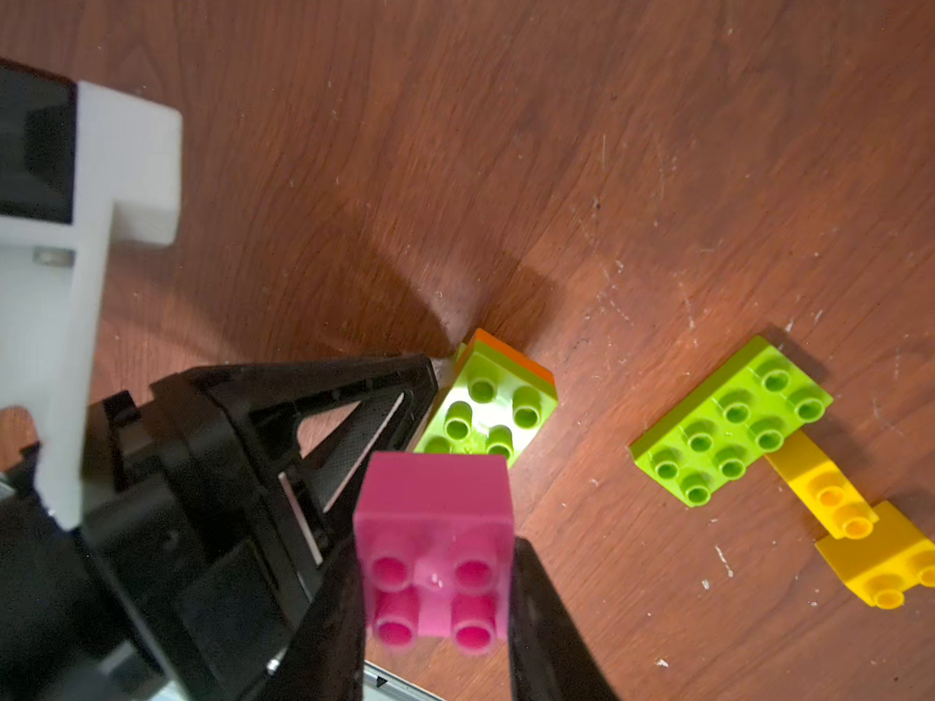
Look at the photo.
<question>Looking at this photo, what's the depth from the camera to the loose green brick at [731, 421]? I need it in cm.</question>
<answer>15.3 cm</answer>
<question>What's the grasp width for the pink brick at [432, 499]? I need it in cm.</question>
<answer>3.0 cm</answer>
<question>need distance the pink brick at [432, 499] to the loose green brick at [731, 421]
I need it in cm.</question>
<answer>12.9 cm</answer>
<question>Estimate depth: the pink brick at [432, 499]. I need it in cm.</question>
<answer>8.2 cm</answer>
